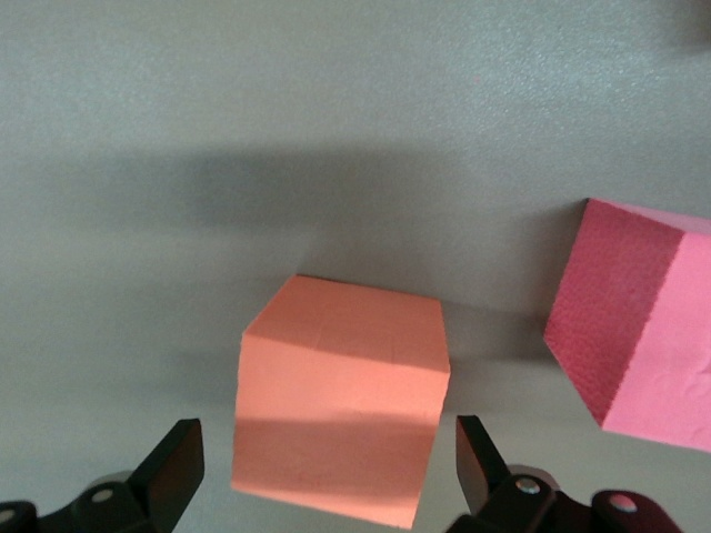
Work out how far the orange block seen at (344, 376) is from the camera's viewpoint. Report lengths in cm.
12.4
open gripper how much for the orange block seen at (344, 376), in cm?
6.0
